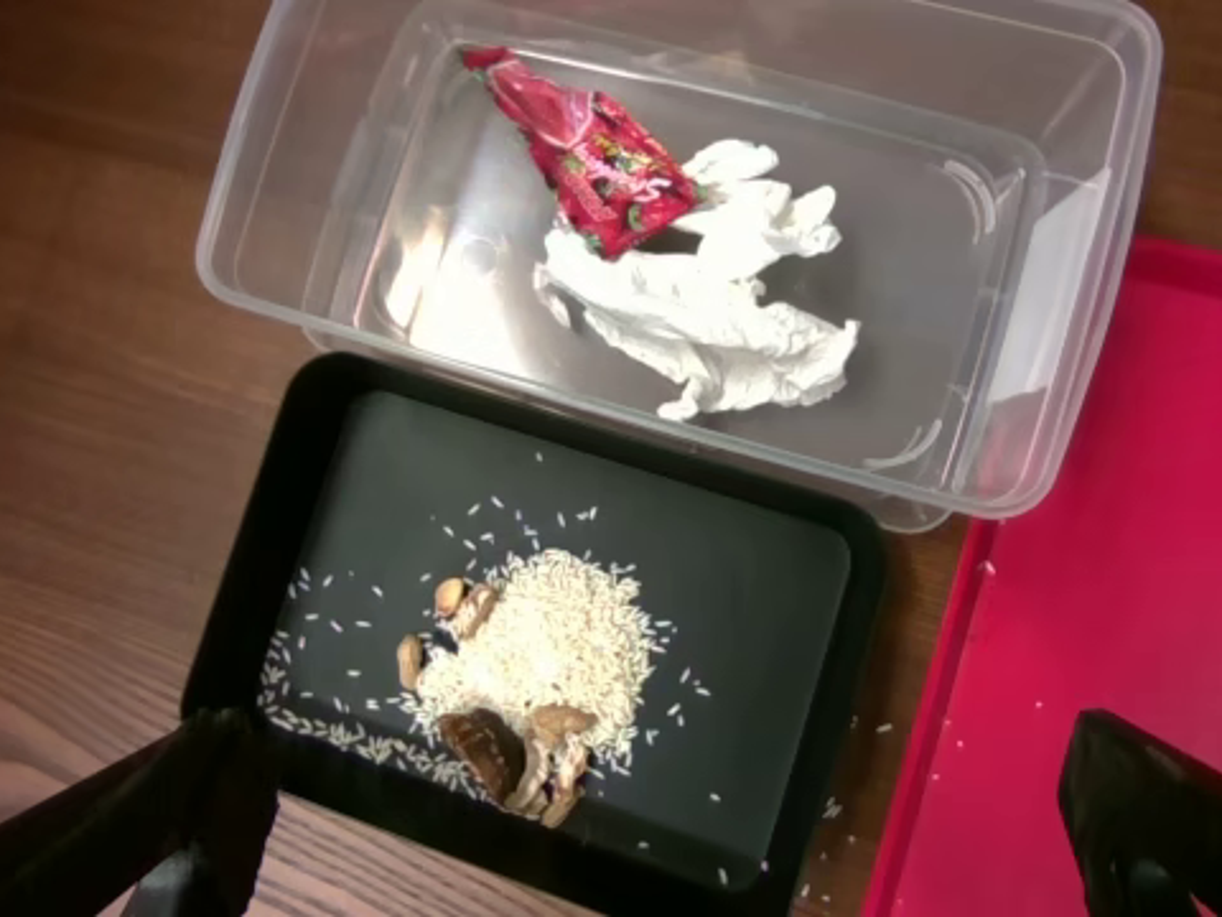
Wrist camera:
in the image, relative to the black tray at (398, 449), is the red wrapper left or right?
Right
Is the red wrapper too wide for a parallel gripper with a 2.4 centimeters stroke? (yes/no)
Yes
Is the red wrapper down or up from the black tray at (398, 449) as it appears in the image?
Up
